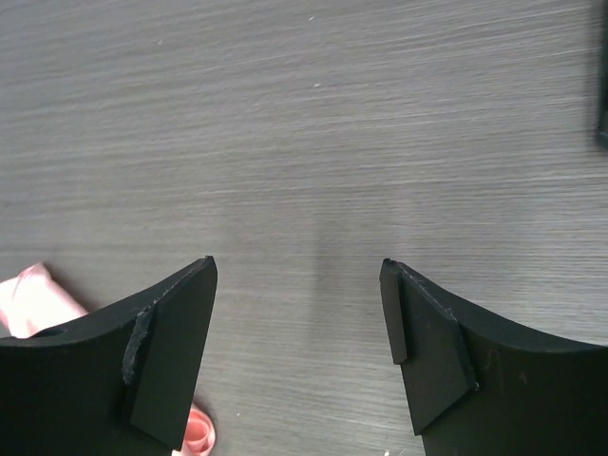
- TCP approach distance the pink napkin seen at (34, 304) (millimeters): 74
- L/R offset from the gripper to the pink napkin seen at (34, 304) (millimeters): left by 238
